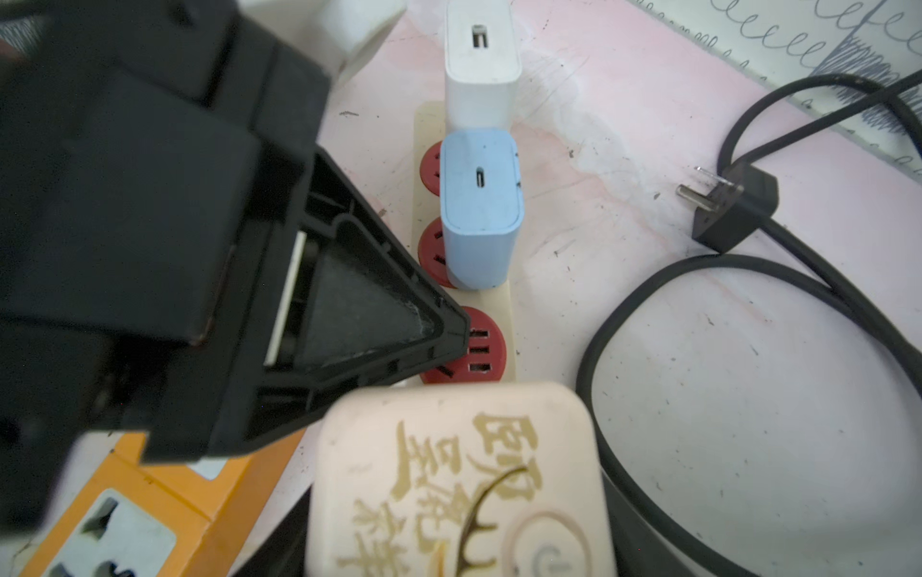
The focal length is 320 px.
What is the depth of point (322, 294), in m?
0.082
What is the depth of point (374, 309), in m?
0.095
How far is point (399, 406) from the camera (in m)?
0.061
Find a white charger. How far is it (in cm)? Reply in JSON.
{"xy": [481, 46], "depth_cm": 13.1}
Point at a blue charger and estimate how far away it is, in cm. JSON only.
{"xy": [478, 161], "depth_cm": 12.8}
